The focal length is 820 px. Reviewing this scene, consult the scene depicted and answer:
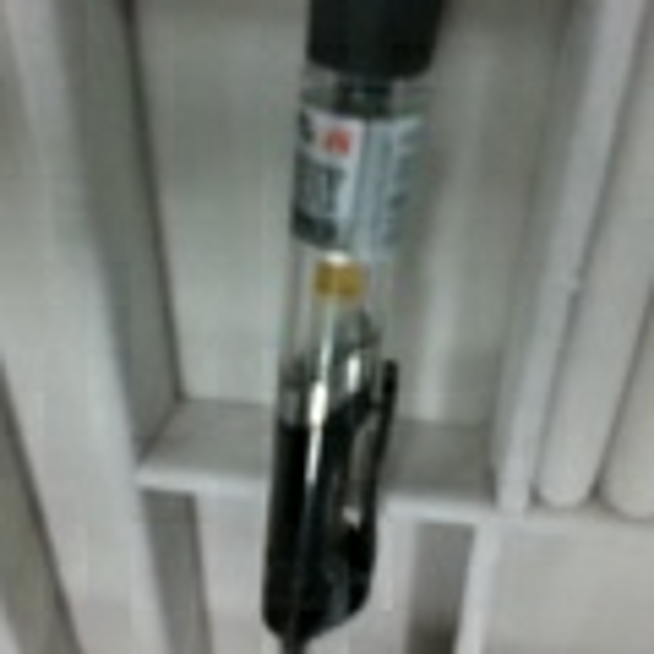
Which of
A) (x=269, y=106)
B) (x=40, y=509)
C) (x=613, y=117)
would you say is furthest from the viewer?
(x=40, y=509)

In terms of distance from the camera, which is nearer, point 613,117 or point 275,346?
point 613,117

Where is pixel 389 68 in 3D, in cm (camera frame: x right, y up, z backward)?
(0.3, 2.5, -7.4)

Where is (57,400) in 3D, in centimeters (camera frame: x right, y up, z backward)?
(-4.7, -0.8, -13.3)

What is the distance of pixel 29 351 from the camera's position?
0.422 feet

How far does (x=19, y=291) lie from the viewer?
12.3 centimetres

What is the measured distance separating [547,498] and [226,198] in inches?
2.32

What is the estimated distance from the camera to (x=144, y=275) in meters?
0.11

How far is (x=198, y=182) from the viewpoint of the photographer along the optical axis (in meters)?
0.11

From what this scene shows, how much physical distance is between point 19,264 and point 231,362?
33 mm

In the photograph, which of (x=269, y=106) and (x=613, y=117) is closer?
(x=613, y=117)

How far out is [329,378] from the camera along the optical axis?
0.09 m

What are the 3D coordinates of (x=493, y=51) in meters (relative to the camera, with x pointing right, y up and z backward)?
(0.016, 0.034, -0.095)

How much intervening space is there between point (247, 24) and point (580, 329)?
5.3cm

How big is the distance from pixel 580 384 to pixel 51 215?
0.07 meters

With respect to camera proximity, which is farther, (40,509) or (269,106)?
(40,509)

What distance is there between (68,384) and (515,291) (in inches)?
2.78

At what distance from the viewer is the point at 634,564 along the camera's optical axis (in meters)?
0.14

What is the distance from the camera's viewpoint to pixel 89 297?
10.2 centimetres

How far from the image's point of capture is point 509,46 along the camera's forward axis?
94mm

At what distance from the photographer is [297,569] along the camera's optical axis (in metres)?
0.11

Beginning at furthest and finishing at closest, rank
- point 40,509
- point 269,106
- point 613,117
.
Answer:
point 40,509
point 269,106
point 613,117
